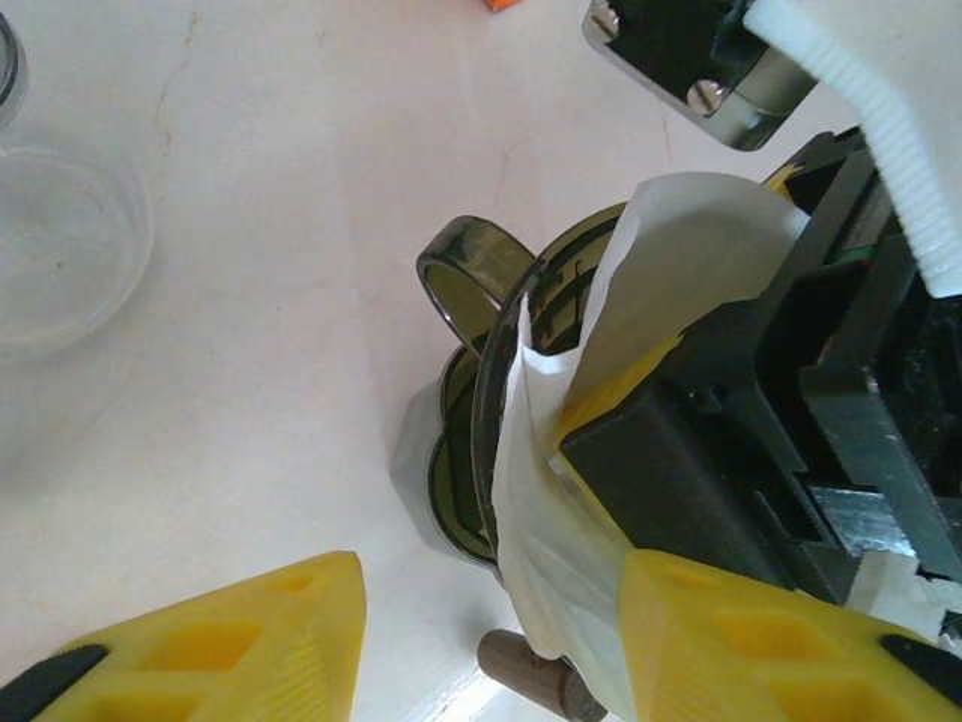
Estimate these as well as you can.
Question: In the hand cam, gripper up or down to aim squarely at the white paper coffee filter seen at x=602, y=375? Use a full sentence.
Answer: As shown by the wrist cam, the gripper reaches the white paper coffee filter seen at x=602, y=375 in aim by moving up.

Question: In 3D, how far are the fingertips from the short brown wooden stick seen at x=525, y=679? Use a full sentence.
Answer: Measured from the fingertips, the short brown wooden stick seen at x=525, y=679 is 14.5 cm away.

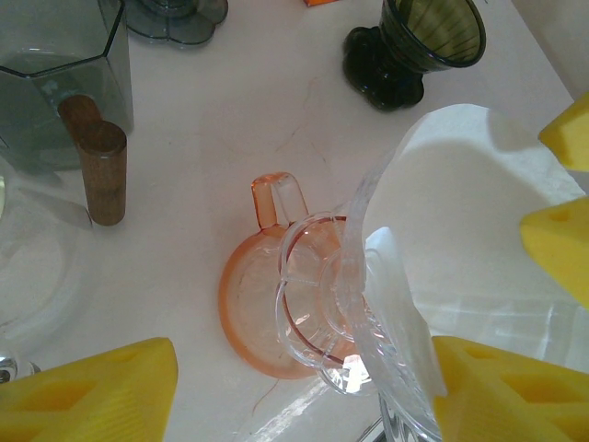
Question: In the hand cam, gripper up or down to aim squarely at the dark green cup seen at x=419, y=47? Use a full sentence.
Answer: As shown by the wrist cam, the gripper reaches the dark green cup seen at x=419, y=47 in aim by moving up.

